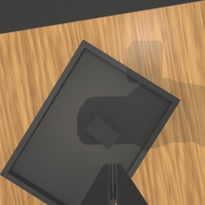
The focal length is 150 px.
The straight-line distance between the gripper tips and the tray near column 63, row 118 is 109 millimeters.
